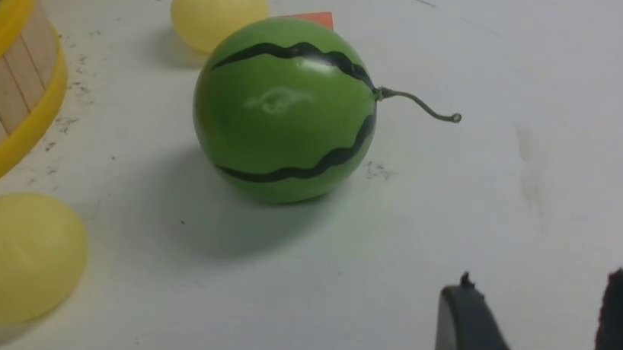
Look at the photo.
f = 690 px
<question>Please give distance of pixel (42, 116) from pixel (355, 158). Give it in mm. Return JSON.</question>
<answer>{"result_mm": 173}</answer>
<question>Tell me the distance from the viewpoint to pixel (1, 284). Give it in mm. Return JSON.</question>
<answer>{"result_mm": 247}</answer>
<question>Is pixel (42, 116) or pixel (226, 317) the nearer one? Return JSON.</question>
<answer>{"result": "pixel (226, 317)"}</answer>
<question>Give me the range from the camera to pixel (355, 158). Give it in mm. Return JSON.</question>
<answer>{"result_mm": 277}</answer>
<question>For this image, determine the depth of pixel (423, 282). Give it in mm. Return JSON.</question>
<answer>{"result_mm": 267}</answer>
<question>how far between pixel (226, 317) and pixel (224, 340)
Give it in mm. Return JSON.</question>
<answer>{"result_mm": 10}</answer>
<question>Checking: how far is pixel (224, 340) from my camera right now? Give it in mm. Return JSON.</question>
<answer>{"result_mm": 254}</answer>
